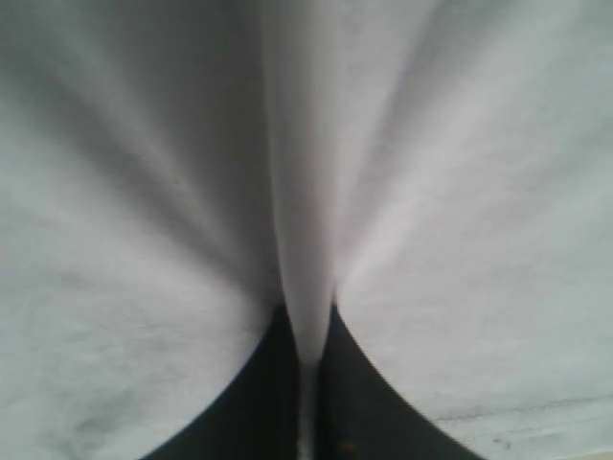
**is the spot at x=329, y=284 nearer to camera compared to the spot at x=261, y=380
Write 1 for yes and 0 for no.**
0

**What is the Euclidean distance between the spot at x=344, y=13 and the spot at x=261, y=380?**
2.7 inches

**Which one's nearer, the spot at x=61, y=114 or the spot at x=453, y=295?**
The spot at x=61, y=114

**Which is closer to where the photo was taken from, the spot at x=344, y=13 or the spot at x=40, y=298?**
The spot at x=344, y=13

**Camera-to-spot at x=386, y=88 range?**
3.7 inches

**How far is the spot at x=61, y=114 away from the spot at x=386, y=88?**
2.6 inches

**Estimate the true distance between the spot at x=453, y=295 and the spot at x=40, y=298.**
3.9 inches

